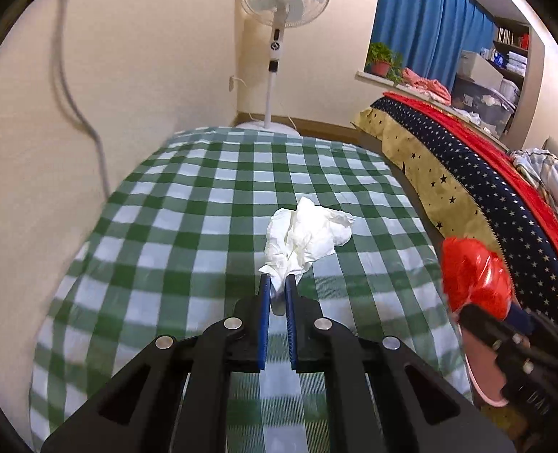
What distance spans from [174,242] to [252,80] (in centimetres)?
134.3

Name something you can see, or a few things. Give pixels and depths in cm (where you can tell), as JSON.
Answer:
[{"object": "red plastic wad", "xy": [475, 277]}, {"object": "standing fan", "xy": [275, 58], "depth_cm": 92.0}, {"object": "crumpled white tissue", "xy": [307, 236], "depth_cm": 13.7}, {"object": "star-print bedspread", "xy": [495, 191]}, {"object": "green checked cloth", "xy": [192, 220], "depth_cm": 25.4}]

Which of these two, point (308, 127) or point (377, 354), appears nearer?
point (377, 354)

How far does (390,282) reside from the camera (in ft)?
0.735

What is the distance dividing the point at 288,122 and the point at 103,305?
1.448 m

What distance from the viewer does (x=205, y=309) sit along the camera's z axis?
0.180 meters

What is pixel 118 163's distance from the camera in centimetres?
26.6

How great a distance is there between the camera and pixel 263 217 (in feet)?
0.908

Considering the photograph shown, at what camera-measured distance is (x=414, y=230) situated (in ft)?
0.945

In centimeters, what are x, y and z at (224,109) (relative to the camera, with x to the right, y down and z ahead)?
(-26.5, -56.6, 95.0)

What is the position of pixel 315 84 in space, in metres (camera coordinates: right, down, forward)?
(0.233, -0.914, 1.201)

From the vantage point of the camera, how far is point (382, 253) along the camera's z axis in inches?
9.97

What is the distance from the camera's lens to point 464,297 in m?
0.105

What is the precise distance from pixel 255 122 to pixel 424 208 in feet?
3.677

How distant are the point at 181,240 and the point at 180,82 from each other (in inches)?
17.20

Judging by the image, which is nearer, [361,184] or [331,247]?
[331,247]

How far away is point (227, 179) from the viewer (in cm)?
33.2

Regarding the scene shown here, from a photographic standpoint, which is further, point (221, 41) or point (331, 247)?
point (221, 41)
